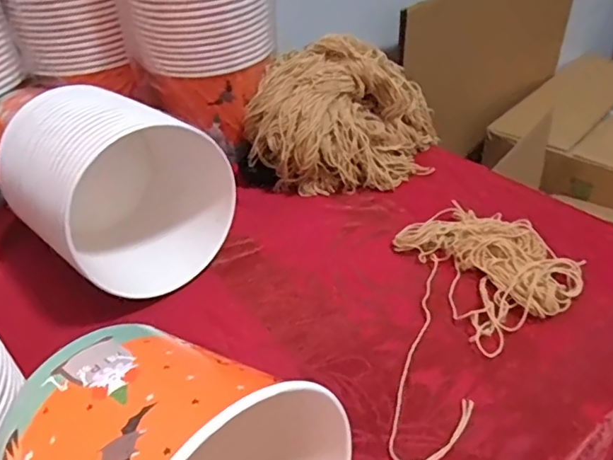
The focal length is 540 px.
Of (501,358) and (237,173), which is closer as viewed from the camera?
(501,358)

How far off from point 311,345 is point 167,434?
0.243 m

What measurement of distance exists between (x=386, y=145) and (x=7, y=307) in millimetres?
441

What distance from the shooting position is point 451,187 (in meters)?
0.630

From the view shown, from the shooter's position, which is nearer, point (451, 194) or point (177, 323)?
point (177, 323)

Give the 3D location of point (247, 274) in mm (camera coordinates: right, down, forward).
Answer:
(-59, 45, 543)

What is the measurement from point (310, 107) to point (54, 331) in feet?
1.138

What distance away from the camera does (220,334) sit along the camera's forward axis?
479 mm

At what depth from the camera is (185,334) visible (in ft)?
1.569

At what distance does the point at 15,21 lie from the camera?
0.621 meters

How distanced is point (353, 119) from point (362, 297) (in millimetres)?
232

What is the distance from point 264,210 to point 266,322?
163 mm

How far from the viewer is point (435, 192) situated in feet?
2.049

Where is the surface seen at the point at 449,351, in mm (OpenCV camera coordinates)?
(120, 101, 448)

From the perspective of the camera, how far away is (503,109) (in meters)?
1.717

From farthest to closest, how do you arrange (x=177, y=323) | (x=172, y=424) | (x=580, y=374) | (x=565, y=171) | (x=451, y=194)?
1. (x=565, y=171)
2. (x=451, y=194)
3. (x=177, y=323)
4. (x=580, y=374)
5. (x=172, y=424)

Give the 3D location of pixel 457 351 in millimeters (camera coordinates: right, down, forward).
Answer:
(127, 101, 447)

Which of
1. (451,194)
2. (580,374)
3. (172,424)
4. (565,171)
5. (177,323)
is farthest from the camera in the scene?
(565,171)

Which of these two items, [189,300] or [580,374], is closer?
[580,374]

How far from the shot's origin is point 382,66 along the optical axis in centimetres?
65.1

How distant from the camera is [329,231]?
1.930 feet

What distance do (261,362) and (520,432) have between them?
0.206m

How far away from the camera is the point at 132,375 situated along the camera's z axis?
10.80 inches
